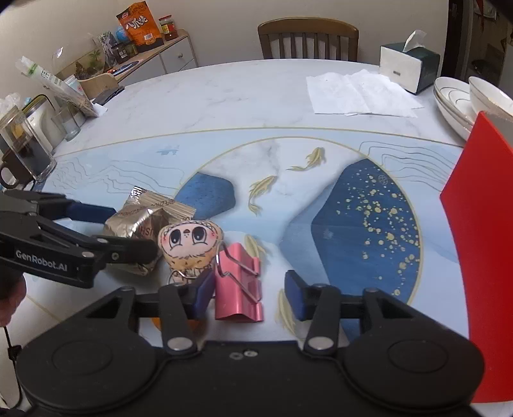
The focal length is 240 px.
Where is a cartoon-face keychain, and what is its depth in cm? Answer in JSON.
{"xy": [189, 243], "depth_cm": 17.3}
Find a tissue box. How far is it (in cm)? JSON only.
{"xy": [414, 70], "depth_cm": 28.1}
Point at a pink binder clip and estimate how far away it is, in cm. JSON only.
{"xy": [237, 271], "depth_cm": 14.5}
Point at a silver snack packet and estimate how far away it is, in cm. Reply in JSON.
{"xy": [147, 210], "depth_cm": 18.7}
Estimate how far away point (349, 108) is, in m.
0.299
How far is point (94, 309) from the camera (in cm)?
6.6
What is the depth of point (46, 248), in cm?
9.1
